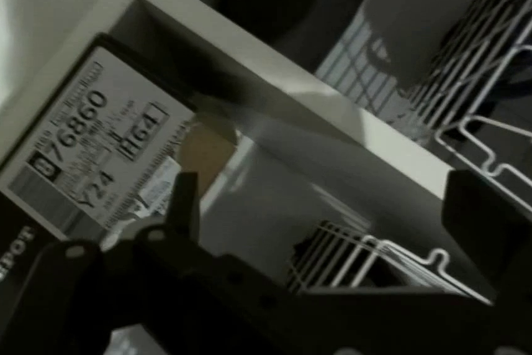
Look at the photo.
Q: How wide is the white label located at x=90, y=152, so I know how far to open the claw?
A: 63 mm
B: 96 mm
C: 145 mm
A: B
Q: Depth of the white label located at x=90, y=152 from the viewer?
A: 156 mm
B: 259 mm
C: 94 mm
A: B
